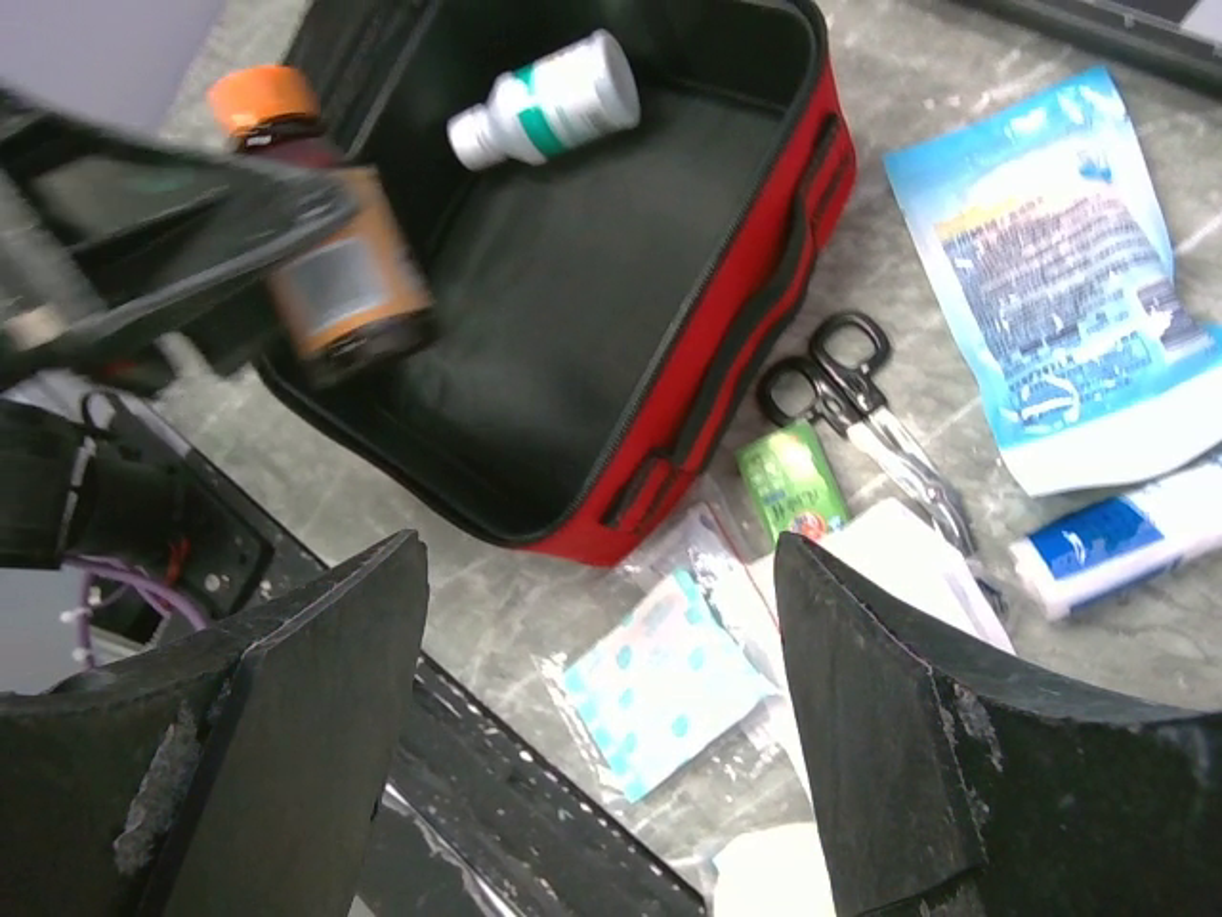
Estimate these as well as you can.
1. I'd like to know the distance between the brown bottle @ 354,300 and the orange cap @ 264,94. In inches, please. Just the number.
3.2
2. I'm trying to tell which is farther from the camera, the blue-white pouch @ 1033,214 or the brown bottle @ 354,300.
blue-white pouch
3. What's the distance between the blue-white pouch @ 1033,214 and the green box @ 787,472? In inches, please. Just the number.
6.0
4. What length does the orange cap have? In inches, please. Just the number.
1.3
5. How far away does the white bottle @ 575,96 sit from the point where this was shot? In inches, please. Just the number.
14.9
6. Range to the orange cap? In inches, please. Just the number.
9.8
